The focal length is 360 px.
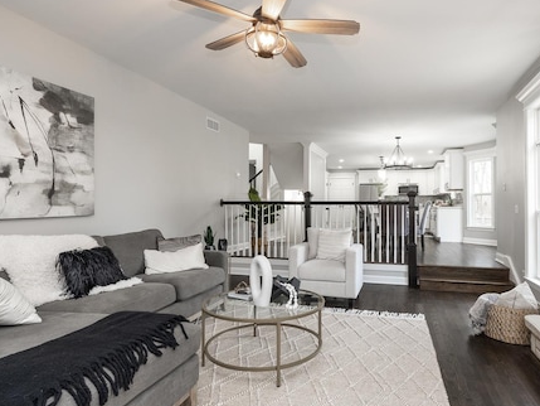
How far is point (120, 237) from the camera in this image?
12.7ft

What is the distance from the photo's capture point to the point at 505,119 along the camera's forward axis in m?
5.08

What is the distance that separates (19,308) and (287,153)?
7.67 meters

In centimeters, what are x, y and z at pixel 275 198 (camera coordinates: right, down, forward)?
(20, -12, 1032)

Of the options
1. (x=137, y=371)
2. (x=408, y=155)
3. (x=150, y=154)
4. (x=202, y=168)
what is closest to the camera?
(x=137, y=371)

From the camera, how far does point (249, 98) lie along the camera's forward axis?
17.8ft

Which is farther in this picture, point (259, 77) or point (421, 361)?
point (259, 77)

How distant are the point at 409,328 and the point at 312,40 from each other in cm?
294

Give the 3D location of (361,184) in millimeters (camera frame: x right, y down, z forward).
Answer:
(3404, -665, 12891)

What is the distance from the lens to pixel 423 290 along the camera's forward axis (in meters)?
4.80

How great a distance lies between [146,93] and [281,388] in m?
3.89

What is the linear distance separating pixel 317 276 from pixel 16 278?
9.24ft

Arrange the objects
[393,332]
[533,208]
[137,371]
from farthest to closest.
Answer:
[533,208] → [393,332] → [137,371]

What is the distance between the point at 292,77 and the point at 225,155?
8.73ft

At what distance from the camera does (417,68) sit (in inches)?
158

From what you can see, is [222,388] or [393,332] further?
[393,332]

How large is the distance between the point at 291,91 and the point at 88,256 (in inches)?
127

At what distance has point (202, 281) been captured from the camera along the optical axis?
377cm

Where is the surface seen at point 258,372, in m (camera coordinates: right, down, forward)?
(-0.07, 1.21, 2.59)

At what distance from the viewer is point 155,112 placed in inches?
195

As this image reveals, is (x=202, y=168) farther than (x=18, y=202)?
Yes

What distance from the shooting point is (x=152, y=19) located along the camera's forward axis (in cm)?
326

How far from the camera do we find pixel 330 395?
88.2 inches
